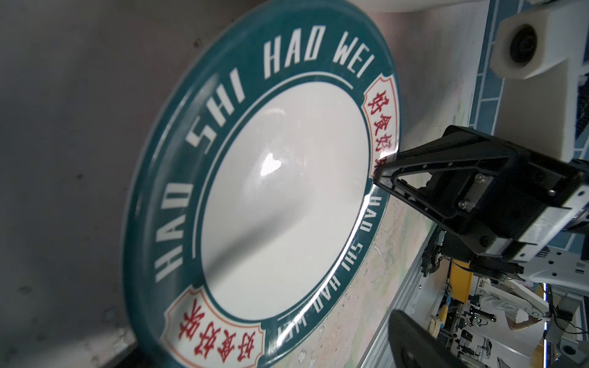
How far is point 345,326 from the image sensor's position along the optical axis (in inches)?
9.05

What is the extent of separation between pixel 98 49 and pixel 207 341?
0.111 metres

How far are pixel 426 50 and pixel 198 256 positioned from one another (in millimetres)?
319

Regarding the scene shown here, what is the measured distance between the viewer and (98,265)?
71mm

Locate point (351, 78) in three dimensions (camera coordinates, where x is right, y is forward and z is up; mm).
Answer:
(36, 113, 62)

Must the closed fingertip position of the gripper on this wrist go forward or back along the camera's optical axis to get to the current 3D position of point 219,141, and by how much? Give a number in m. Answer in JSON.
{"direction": "back", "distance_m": 0.017}

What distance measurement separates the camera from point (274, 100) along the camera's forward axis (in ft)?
0.293

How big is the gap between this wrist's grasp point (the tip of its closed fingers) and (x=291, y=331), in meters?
0.068

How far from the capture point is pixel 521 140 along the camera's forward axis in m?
0.143

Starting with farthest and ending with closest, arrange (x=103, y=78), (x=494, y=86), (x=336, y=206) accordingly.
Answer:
1. (x=494, y=86)
2. (x=336, y=206)
3. (x=103, y=78)

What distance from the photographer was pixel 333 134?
0.423ft

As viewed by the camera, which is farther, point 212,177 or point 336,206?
point 336,206

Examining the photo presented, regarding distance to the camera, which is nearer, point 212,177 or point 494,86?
point 212,177

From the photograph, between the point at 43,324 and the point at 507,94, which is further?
the point at 507,94

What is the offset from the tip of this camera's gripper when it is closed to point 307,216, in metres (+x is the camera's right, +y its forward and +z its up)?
(0.015, 0.043, 0.041)

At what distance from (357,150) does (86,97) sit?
0.464 feet

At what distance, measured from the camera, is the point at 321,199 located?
5.63 inches

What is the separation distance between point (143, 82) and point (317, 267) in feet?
0.482

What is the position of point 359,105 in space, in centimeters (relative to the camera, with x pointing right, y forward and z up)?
(4.6, 13.0, 5.6)

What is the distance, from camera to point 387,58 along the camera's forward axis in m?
0.121

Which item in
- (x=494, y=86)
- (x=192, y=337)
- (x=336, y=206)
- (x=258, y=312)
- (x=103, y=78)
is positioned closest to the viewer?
(x=103, y=78)

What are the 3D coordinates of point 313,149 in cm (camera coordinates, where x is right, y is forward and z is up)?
(1.6, 12.2, 2.8)

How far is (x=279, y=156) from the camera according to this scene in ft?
0.349

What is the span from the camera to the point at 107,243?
0.237 feet

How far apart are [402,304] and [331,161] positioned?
0.393 m

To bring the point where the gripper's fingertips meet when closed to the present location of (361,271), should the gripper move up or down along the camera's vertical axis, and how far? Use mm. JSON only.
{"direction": "down", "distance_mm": 25}

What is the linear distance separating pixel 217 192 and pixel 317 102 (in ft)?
0.221
